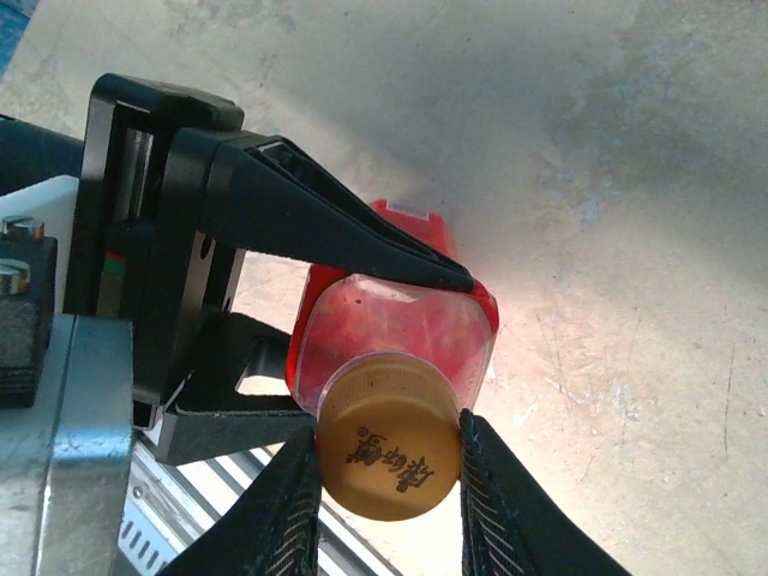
How far does the camera sit from the red bottle? Roughly is fine.
99 millimetres
Confirm or deny: the orange cap is wider than 60 millimetres. Answer yes or no.
No
